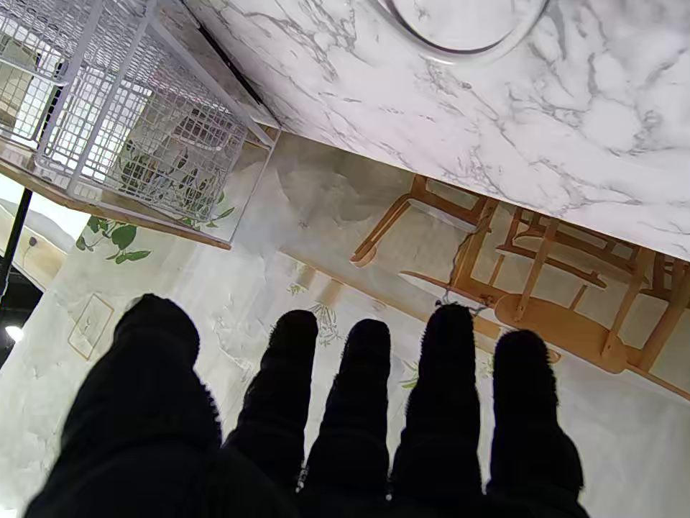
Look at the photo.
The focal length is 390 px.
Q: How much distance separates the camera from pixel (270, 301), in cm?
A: 70.9
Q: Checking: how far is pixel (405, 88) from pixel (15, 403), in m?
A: 1.084
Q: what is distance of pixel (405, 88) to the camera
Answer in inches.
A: 11.4
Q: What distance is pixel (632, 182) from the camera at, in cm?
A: 27.2
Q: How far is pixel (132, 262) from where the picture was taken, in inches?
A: 34.3
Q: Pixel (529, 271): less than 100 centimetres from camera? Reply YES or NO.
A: YES
